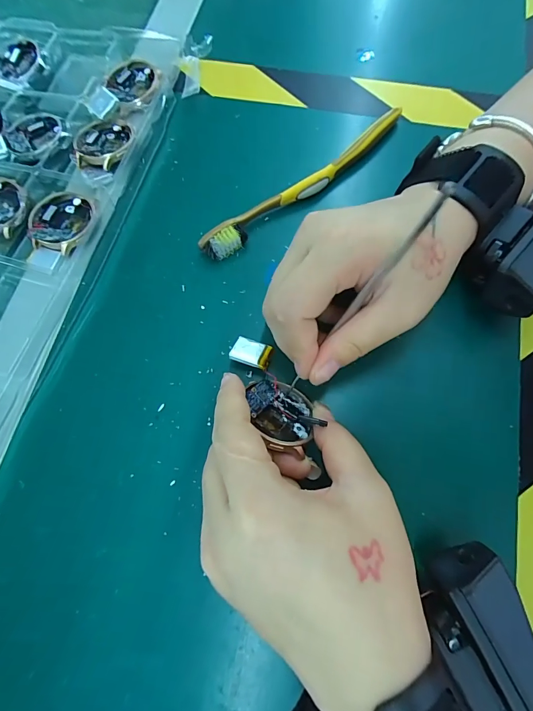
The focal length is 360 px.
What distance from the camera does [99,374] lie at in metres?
0.22

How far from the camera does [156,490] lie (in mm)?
196

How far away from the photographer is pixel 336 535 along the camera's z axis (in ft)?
0.42

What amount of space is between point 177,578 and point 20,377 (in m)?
0.15

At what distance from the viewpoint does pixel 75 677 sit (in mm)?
172

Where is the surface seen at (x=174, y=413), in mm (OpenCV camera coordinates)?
(-54, 34, 209)

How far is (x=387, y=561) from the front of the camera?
0.424 ft

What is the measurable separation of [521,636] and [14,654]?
9.02 inches

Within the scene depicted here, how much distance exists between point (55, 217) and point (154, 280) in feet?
0.29

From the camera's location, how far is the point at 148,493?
19.6cm

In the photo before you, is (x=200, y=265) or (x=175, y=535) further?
(x=200, y=265)

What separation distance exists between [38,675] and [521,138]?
36.9cm

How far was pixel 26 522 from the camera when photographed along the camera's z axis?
0.637ft

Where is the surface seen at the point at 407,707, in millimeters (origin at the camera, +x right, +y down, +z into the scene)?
(45, 112, 113)

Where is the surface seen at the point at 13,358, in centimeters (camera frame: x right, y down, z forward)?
(-15.7, 0.2, 22.0)

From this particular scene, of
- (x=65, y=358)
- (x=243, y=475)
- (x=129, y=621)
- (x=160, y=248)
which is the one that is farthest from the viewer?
(x=160, y=248)

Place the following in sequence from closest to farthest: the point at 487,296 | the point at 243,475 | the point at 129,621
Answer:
the point at 243,475 → the point at 129,621 → the point at 487,296

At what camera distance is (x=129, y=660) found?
173 mm

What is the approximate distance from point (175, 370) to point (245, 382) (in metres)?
0.04

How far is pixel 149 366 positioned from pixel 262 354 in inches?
2.79

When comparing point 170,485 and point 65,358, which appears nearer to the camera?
point 170,485

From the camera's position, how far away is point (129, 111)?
0.28 metres

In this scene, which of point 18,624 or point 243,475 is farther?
point 18,624
